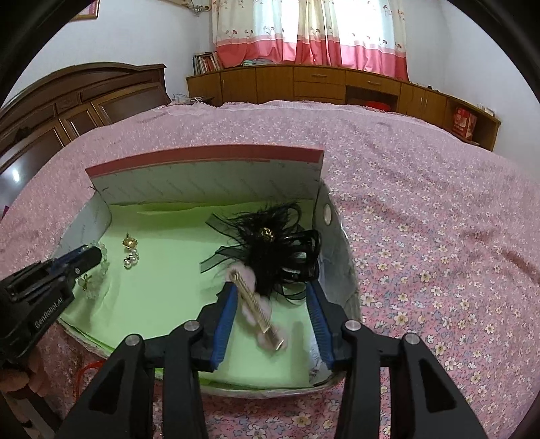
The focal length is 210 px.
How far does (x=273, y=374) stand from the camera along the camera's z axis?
0.113 meters

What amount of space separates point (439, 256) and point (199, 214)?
0.800ft

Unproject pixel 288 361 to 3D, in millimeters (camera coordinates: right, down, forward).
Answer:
(11, 84, 119)

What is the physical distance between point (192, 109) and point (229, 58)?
134.7 centimetres

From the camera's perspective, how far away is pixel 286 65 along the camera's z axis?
1.513m

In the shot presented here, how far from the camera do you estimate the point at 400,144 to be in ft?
1.063

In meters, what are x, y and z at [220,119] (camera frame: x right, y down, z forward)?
(-0.135, -0.309, 0.484)

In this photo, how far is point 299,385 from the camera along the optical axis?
10.6cm

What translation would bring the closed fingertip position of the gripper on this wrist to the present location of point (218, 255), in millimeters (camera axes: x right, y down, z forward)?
(-48, -17, 54)

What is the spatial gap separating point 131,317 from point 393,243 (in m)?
0.249

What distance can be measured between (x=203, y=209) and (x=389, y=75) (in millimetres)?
2591

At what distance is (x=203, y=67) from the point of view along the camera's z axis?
1.717 m

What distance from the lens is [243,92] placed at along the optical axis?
174.0 centimetres

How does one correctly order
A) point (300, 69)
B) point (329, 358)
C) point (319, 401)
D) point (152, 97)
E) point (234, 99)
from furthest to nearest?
1. point (234, 99)
2. point (300, 69)
3. point (152, 97)
4. point (319, 401)
5. point (329, 358)

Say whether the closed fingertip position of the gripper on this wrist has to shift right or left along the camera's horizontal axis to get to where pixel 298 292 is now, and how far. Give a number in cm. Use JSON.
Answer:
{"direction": "right", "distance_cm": 2.0}

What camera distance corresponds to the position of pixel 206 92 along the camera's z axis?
1762 mm

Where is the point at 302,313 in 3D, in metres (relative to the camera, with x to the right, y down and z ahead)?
(0.023, 0.058, 0.144)

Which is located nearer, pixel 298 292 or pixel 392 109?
pixel 298 292

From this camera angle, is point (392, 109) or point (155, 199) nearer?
point (155, 199)

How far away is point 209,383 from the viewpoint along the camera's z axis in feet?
0.357

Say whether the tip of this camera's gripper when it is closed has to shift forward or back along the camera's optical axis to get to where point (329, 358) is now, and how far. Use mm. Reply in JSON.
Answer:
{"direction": "back", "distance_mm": 64}

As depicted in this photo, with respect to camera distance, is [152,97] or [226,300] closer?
[226,300]

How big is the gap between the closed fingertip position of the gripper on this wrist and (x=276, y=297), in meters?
0.026

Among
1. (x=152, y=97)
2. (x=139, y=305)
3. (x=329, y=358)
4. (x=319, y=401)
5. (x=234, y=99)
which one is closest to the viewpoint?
(x=329, y=358)

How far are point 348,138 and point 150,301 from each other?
0.396m

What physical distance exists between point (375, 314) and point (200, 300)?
13.5cm

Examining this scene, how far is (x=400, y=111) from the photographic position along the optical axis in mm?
1548
